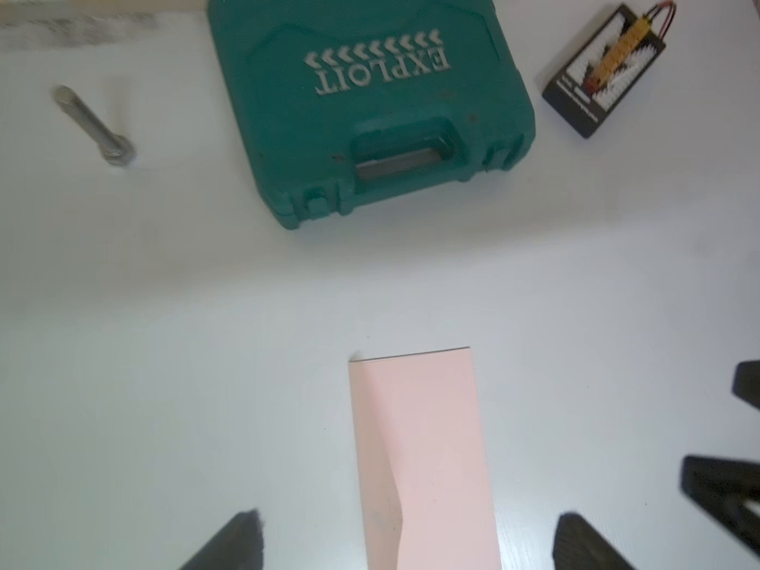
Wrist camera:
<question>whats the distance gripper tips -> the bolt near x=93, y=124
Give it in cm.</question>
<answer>35.1 cm</answer>
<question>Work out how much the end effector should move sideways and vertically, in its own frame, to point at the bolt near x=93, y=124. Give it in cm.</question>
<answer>23.5 cm left, 8.9 cm up</answer>
